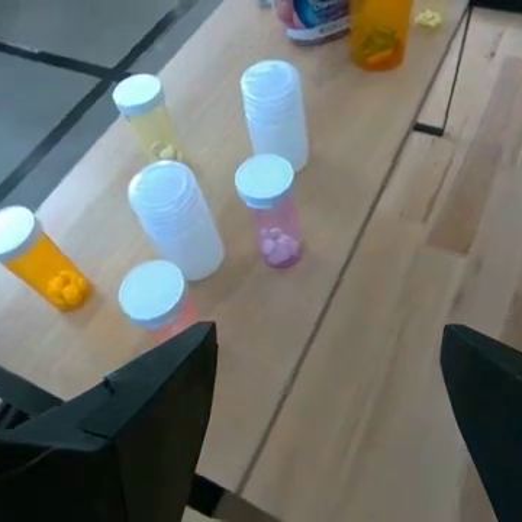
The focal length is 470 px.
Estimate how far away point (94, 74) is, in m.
2.020
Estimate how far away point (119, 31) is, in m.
2.175
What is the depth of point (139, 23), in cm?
219.4
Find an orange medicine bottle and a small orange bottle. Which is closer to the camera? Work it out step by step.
Orange medicine bottle: at (13, 241), depth ≈ 20.9 cm
Small orange bottle: at (374, 31), depth ≈ 31.1 cm
Comparison: 20.9 < 31.1
Closer: orange medicine bottle
